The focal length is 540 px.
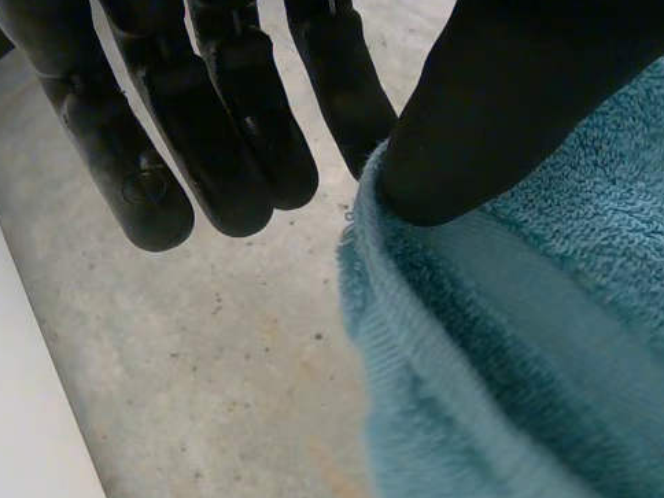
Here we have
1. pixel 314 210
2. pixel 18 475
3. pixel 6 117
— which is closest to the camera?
pixel 18 475

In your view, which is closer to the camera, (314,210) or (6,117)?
(314,210)

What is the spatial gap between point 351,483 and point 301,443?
6.3 centimetres

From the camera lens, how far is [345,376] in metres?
0.558

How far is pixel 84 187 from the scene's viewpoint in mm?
766

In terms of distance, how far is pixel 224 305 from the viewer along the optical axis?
0.624 meters

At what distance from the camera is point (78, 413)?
62.6 cm

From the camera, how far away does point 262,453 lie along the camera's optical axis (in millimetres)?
548

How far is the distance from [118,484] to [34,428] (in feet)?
0.358

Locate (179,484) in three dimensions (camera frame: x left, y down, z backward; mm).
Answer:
(161, 248, -558)

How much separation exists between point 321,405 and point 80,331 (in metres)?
0.337

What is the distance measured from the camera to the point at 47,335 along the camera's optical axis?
0.683 m

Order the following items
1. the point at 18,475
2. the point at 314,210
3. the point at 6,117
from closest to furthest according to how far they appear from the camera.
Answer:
the point at 18,475 → the point at 314,210 → the point at 6,117

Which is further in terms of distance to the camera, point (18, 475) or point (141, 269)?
point (141, 269)

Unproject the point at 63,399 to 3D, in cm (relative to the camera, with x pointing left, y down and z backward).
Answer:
(32.4, 18.3, -63.1)

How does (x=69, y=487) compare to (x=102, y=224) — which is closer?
(x=69, y=487)

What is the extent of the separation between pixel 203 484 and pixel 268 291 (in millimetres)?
214

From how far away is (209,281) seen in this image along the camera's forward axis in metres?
0.641

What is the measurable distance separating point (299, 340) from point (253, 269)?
0.105 metres

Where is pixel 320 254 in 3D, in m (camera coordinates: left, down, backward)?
(0.014, 0.006, -0.612)

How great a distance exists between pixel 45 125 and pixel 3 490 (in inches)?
23.08

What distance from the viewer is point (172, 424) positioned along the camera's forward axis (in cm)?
58.7

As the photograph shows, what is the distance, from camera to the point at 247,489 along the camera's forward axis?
53.7cm
